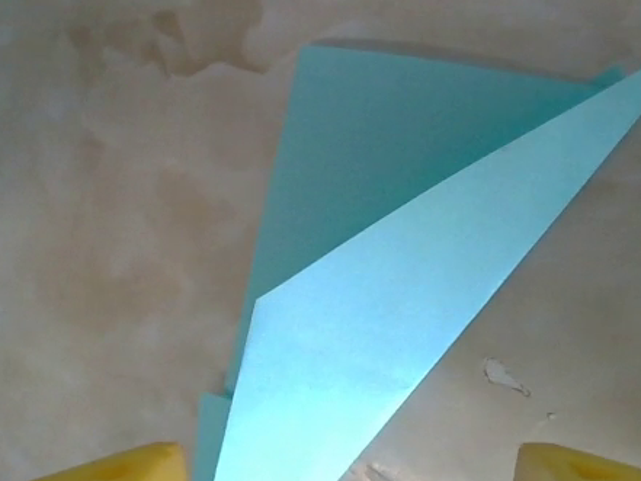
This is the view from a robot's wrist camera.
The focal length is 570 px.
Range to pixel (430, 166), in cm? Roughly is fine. 14 centimeters, roughly.
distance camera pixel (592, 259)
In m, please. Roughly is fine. Pixel (592, 259) sits about 0.13 meters away.
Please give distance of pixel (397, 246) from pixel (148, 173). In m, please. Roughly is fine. The distance is about 0.09 meters.
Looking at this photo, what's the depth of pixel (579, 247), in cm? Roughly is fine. Around 13 centimeters.
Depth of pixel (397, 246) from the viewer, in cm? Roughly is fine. Around 13 centimeters.
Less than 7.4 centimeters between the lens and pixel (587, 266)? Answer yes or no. No
